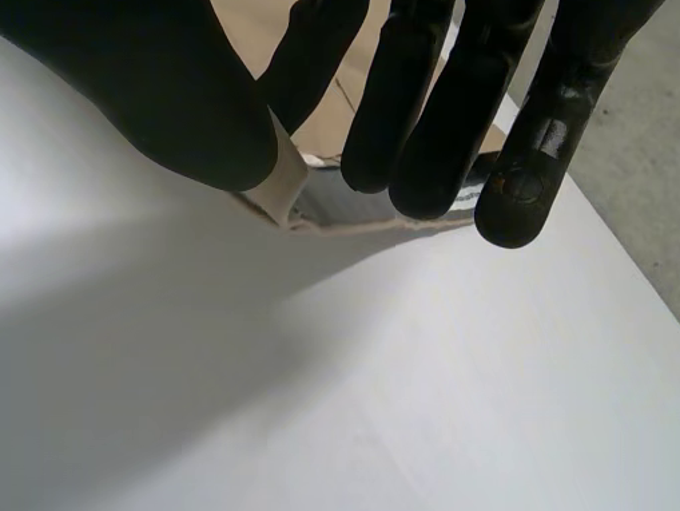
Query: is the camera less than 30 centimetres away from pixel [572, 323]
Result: No
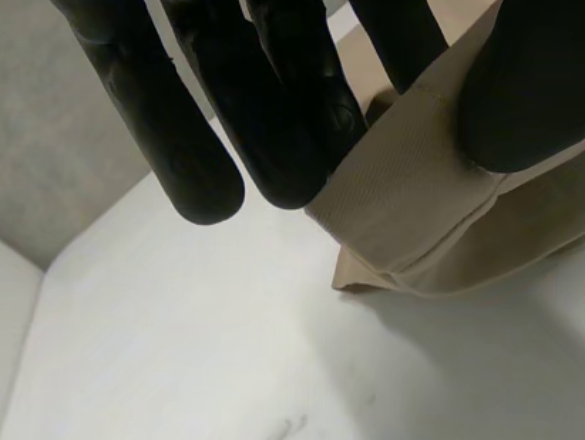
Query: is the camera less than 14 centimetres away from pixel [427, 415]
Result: No
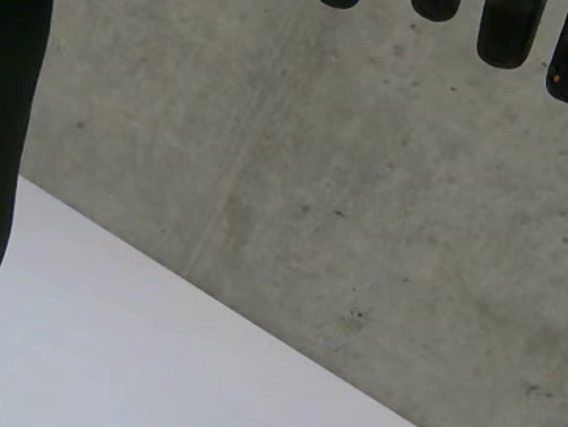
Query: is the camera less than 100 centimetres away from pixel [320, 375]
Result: Yes
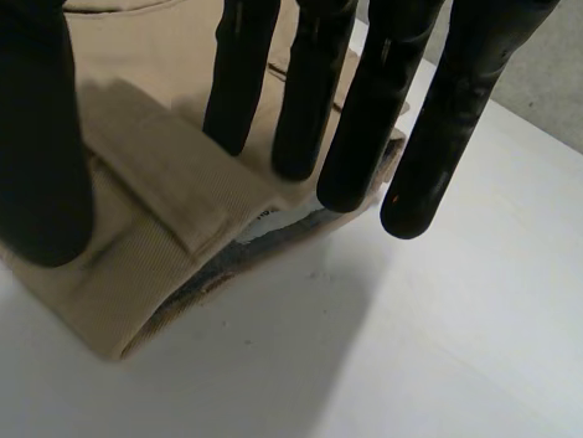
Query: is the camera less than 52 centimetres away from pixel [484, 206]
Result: Yes
